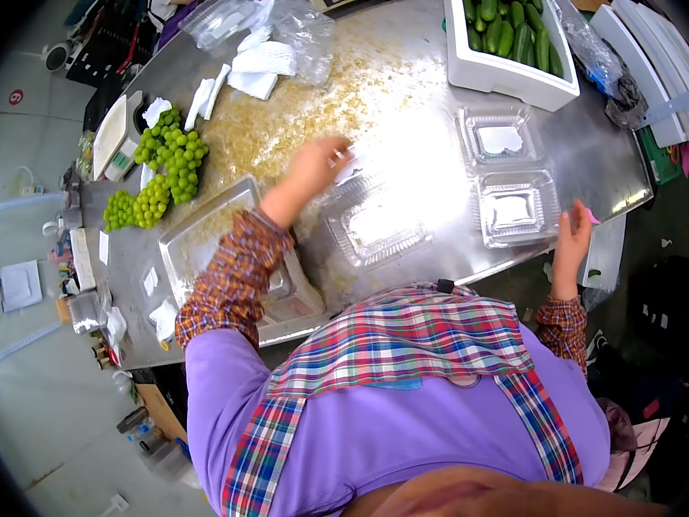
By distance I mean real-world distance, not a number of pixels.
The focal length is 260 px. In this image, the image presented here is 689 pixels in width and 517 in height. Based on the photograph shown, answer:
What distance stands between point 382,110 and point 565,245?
0.435m

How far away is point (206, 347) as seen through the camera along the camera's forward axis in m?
0.252

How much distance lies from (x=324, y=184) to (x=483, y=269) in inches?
14.06

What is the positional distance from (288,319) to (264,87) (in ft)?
1.813

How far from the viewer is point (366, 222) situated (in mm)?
530

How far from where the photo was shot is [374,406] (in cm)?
18.5

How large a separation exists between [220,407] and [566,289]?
1.577ft

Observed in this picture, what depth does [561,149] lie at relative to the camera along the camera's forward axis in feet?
1.275

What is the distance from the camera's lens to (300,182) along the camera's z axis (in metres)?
0.347

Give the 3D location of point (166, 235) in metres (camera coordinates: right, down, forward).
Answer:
(-0.430, -0.056, 0.533)

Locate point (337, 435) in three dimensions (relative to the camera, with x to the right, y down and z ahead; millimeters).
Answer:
(-6, 133, 167)

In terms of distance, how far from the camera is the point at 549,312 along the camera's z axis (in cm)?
33.2

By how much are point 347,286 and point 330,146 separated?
0.297m

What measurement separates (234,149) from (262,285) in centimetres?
40.6

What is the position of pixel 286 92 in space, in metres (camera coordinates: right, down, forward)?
(-0.141, -0.396, 0.528)

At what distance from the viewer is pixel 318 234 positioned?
0.560 m

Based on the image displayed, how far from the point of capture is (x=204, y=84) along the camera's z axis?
518 mm

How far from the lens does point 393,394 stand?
0.634ft
